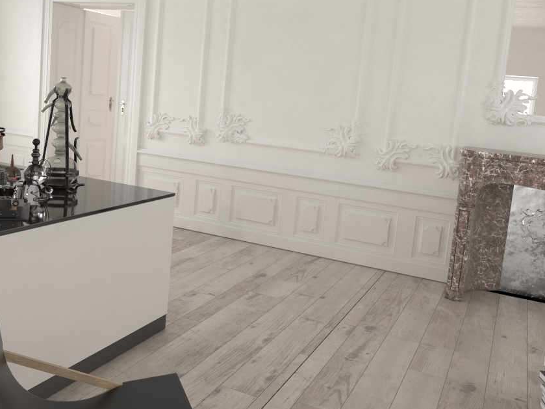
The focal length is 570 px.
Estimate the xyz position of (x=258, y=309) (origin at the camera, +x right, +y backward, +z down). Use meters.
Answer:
(-0.10, -4.22, 0.75)

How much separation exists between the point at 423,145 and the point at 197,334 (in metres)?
2.72

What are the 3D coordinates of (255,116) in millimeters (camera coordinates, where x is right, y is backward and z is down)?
(-172, -5792, -892)

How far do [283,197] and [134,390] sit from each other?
3.71 m

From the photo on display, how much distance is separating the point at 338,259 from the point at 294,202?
695 millimetres

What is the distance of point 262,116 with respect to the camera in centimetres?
576

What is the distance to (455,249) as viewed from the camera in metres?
4.77

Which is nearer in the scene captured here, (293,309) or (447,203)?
(293,309)

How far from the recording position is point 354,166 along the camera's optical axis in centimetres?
546

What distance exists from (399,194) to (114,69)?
14.9 ft

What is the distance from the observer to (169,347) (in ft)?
11.4

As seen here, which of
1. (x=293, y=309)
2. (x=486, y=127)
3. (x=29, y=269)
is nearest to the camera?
(x=29, y=269)

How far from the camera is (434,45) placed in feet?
16.4

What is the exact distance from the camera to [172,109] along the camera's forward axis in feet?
20.2

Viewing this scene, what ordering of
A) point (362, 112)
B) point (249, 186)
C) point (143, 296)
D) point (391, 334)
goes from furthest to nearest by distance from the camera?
1. point (249, 186)
2. point (362, 112)
3. point (391, 334)
4. point (143, 296)

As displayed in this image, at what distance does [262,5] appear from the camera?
18.4 ft

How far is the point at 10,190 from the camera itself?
2779 millimetres

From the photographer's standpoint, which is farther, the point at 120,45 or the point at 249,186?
the point at 120,45

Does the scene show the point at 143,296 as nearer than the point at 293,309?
Yes

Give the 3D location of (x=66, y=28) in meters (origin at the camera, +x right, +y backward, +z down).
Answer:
(-2.56, -6.94, -2.19)

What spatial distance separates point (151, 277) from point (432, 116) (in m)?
2.96

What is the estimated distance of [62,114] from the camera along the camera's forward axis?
10.8ft

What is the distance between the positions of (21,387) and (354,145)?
389 centimetres
